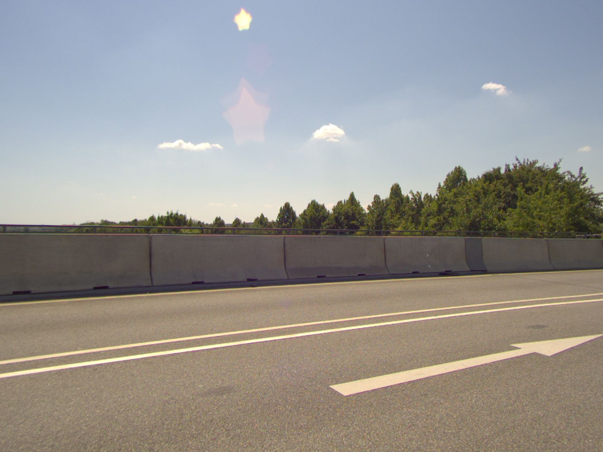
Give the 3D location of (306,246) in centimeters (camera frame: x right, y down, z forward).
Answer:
(11, 54, 1136)

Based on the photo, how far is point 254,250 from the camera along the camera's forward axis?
10.5 meters

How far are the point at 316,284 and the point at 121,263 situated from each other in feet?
14.9

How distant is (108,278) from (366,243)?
729 centimetres

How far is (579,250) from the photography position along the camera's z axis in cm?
1735

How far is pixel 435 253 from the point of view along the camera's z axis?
13840mm

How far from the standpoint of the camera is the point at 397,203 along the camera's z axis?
5359 cm

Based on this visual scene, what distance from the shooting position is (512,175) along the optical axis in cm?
3173

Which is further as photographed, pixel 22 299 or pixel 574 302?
pixel 574 302

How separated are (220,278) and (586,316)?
7.30m

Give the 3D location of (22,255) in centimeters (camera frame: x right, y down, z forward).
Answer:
(-547, 55, 769)

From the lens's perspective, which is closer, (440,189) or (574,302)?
(574,302)

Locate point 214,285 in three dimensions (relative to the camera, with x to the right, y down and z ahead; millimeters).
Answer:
(-2048, 1338, 9490)

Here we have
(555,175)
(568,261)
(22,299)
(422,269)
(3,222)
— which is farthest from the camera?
(555,175)

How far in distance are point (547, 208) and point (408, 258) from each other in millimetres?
18461

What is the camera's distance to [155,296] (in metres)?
7.77

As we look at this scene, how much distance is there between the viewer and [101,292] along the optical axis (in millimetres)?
8109

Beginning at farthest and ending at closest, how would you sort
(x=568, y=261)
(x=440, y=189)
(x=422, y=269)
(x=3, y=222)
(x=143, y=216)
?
(x=143, y=216) → (x=440, y=189) → (x=568, y=261) → (x=422, y=269) → (x=3, y=222)

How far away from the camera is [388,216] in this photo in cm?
5152

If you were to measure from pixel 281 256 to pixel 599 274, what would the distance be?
10446mm

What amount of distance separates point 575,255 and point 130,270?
1706 cm

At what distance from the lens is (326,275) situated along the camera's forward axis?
11.4m

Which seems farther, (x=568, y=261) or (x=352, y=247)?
(x=568, y=261)
